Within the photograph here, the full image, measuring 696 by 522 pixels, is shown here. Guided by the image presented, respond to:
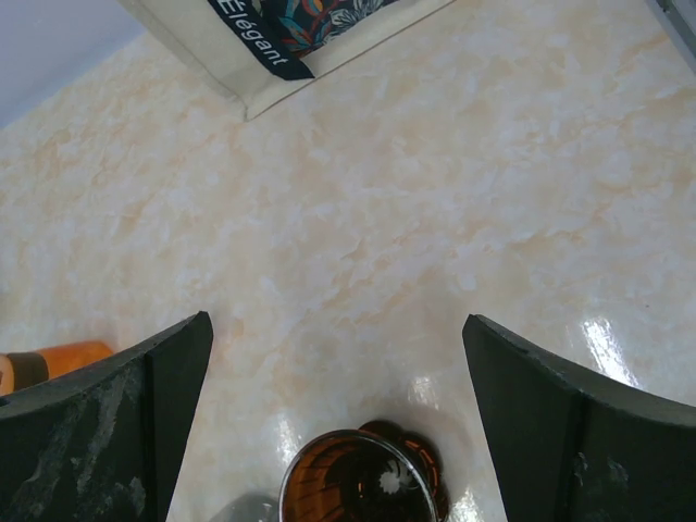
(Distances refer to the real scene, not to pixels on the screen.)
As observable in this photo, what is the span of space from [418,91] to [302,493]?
0.347m

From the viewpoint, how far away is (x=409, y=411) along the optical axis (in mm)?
343

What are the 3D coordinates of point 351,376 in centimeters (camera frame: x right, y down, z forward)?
(0.3, 9.6, 36.6)

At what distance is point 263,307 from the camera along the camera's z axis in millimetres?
411

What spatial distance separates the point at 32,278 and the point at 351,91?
1.551 feet

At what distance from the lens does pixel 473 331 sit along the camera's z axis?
0.139 m

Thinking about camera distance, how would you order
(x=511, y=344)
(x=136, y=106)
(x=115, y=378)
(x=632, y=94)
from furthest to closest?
(x=136, y=106) → (x=632, y=94) → (x=511, y=344) → (x=115, y=378)

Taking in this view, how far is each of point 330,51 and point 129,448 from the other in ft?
1.351

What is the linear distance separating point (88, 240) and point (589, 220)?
0.542 meters

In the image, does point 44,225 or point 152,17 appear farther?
point 44,225

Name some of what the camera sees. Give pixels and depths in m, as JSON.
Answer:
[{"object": "dripper", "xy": [357, 479], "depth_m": 0.338}]

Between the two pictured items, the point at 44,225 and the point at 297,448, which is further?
the point at 44,225

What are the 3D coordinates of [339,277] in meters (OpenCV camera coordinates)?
(-0.007, 0.012, 0.388)

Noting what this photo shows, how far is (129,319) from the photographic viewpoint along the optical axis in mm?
472

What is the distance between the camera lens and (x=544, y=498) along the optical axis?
0.298ft

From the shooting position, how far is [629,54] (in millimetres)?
332

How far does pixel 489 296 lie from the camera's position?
0.337 m

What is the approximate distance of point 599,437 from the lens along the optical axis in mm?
72
